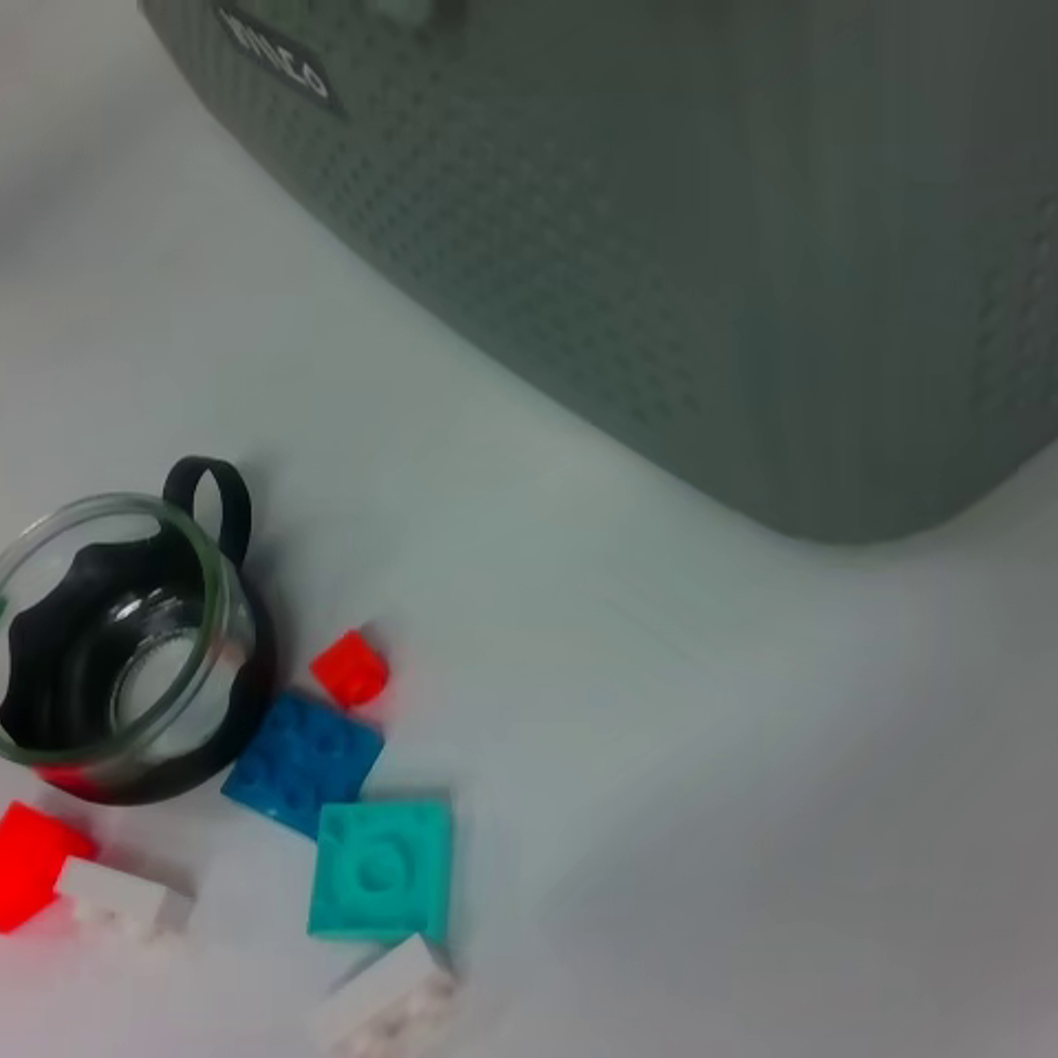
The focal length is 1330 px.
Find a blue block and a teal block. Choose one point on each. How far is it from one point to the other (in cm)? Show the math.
Blue block: pixel (309, 759), depth ≈ 34.3 cm
Teal block: pixel (382, 849), depth ≈ 32.4 cm
Gap across the image ≈ 2.7 cm
Depth gap = 34.3 - 32.4 = 1.9 cm
Total distance = sqrt(gap across the image^2 + depth gap^2) = sqrt(2.7^2 + 1.9^2) = 3.3 cm
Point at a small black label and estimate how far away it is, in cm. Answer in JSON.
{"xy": [265, 45], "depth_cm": 32.9}
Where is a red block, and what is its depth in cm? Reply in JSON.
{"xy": [9, 880], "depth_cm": 34.9}
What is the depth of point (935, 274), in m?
0.231
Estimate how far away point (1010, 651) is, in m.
0.309
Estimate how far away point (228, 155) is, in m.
0.474
